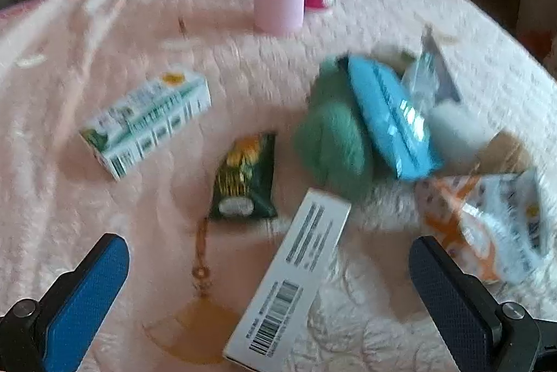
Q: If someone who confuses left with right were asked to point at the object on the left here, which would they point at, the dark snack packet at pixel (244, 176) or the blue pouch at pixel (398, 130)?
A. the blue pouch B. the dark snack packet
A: A.
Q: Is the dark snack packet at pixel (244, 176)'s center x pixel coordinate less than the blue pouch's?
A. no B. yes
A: B.
